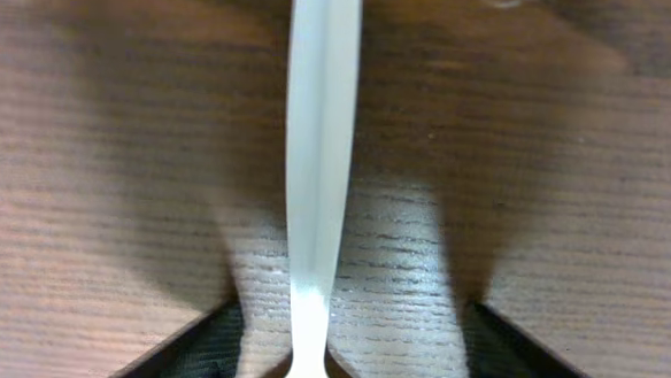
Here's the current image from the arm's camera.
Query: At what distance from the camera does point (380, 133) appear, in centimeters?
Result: Approximately 7.2cm.
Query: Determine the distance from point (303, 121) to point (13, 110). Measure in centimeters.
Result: About 5.6cm, straight-line.
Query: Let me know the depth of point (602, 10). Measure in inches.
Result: Close to 2.4in.
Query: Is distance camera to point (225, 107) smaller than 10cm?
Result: Yes.
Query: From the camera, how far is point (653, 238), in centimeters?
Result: Roughly 8.2cm.
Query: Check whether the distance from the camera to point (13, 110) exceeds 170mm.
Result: No.
